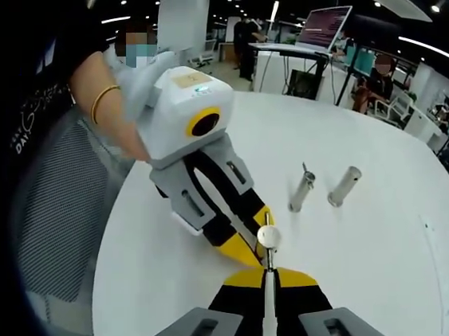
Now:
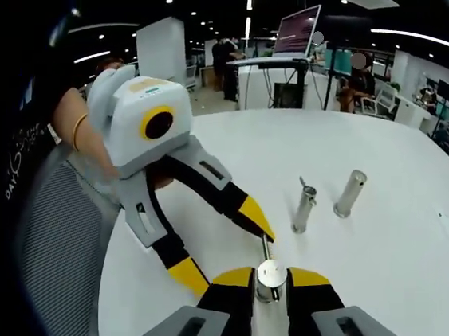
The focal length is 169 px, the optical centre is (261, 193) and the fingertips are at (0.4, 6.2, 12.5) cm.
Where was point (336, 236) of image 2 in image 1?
[327, 222]
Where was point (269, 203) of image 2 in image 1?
[271, 184]
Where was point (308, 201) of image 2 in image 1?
[306, 185]
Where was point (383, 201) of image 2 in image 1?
[373, 200]
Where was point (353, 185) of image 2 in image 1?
[348, 179]
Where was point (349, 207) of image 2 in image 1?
[342, 198]
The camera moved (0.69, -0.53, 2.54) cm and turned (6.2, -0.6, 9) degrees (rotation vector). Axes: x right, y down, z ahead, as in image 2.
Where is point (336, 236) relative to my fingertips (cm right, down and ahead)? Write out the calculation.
Same point in image 1: (327, 222)
Lens distortion: small
Corrected for the turn = (327, 222) rotated by (-6.2, 0.6, -9) degrees = (336, 230)
Shift in y = 230 - 236 = -6 px, too small to triangulate
Depth ≈ 18.4 cm
Right of the camera ≈ 9.0 cm
Down from the camera ≈ 5.1 cm
Offset = (right, down, depth) - fingertips = (9.0, 5.1, 18.4) - (0.4, 6.2, 12.5) = (8.6, -1.1, 5.9) cm
Would the fingertips close on that exact spot? no
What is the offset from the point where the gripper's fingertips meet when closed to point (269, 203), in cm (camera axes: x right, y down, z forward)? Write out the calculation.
Same point in image 1: (271, 184)
Lens distortion: small
Corrected for the turn = (271, 184) rotated by (-6.2, 0.6, -9) degrees = (273, 201)
Shift in x = 273 - 269 = 4 px, too small to triangulate
Depth ≈ 22.1 cm
Right of the camera = (x - centre x) · depth / focal length = (269 - 261) · 22.1 / 169 = 1.0 cm
Down from the camera = (y - centre y) · depth / focal length = (203 - 193) · 22.1 / 169 = 1.3 cm
Offset = (right, down, depth) - fingertips = (1.0, 1.3, 22.1) - (0.4, 6.2, 12.5) = (0.6, -4.9, 9.6) cm
Would the fingertips close on that exact spot? no
